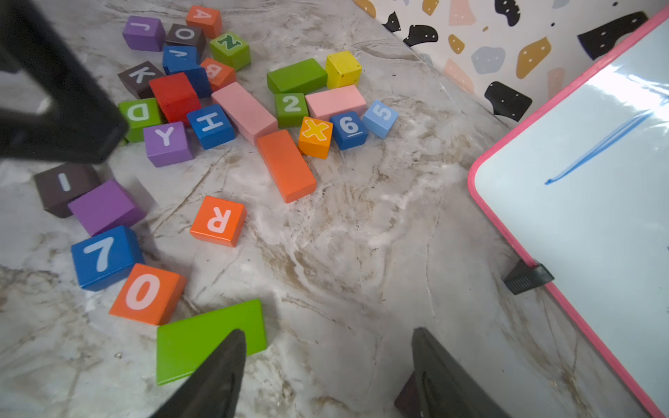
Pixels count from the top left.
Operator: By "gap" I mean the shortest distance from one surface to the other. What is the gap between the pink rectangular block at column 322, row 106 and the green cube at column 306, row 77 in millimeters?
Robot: 14
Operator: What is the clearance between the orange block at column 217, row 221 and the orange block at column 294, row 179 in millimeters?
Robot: 31
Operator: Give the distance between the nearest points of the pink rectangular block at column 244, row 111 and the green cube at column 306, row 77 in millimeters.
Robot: 27
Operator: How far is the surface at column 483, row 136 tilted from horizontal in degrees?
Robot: 0
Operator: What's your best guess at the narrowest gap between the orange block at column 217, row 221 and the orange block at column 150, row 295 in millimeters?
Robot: 25
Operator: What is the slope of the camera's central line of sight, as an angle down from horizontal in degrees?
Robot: 62
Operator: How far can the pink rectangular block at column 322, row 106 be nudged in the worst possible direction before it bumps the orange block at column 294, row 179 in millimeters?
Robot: 35
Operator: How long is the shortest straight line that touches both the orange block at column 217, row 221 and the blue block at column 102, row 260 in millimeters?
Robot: 32
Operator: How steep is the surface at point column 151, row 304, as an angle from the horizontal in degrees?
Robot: 3
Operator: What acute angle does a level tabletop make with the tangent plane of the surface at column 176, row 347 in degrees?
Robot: 3
